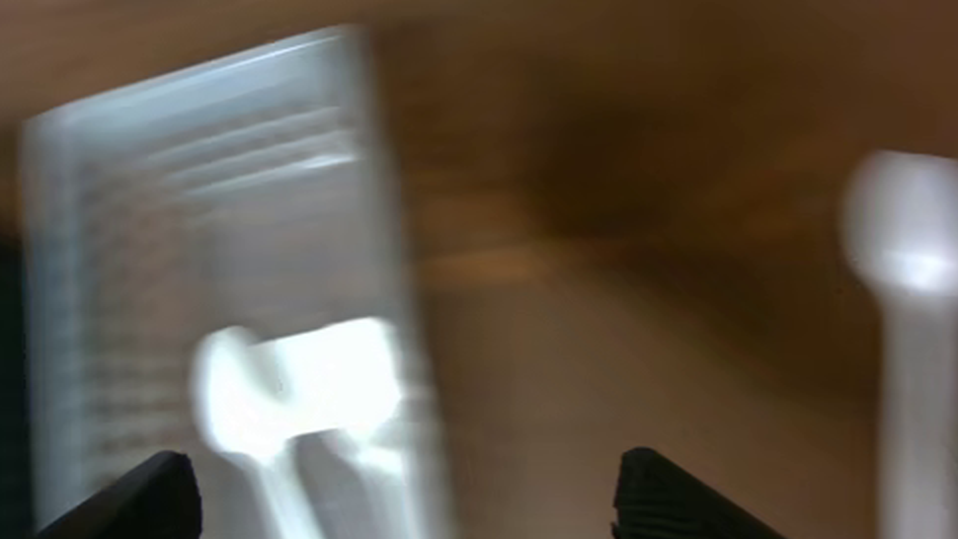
What lateral offset do the fingertips have to make up to be aligned with the spoon seen at (925, 241)? Report lengths in inches.
right by 8.3
From the fingertips, how far forward (along the gripper axis) is the spoon seen at (925, 241)? Report lengths in inches. Digits only.
6.5
